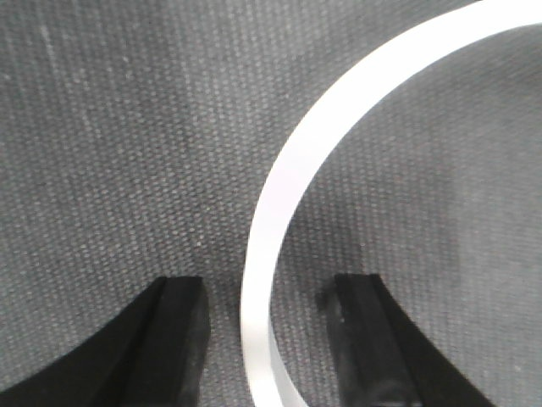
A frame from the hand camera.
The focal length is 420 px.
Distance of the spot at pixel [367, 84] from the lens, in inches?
3.6in

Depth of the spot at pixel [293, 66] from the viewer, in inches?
4.1in

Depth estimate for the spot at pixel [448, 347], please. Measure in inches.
4.9in

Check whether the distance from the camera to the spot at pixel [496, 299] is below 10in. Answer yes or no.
yes

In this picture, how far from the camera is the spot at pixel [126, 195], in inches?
4.3in

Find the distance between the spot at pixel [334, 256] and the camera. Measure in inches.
4.6in

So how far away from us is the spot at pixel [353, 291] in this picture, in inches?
3.9in

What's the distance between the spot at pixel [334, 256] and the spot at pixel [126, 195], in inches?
2.3in

